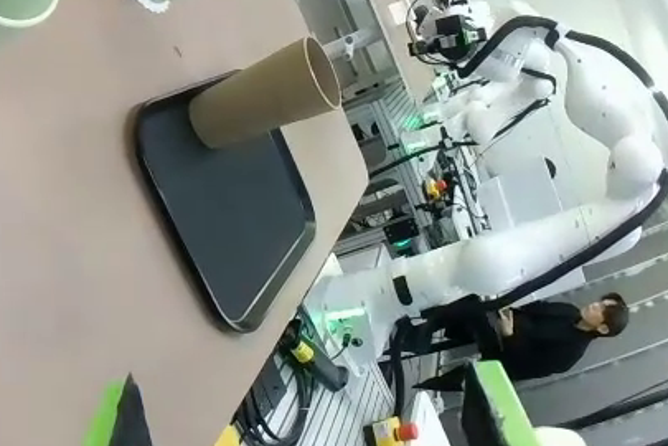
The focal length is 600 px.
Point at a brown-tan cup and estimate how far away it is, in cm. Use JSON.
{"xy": [287, 90], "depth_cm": 60.2}
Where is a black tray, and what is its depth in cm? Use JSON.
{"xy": [236, 205], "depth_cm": 69.0}
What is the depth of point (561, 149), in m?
4.90
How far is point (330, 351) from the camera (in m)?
1.06
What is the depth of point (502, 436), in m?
0.11
